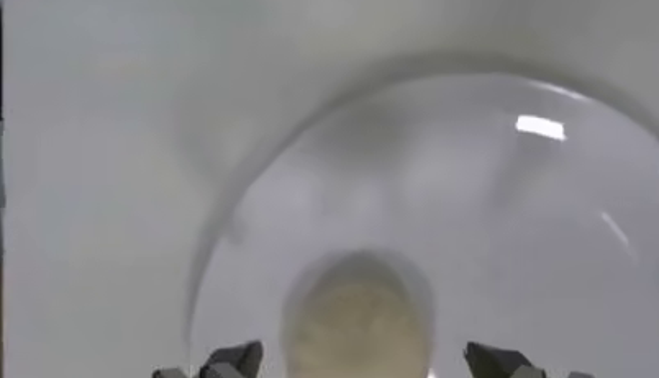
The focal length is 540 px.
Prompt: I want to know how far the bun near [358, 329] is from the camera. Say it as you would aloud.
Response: thirty centimetres

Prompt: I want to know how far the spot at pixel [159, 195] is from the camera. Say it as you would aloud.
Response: thirty-one centimetres

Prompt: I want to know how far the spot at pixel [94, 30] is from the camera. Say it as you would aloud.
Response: thirty-three centimetres

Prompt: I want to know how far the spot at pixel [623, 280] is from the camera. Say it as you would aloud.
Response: thirty centimetres

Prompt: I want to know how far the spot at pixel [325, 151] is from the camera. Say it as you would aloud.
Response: thirty centimetres

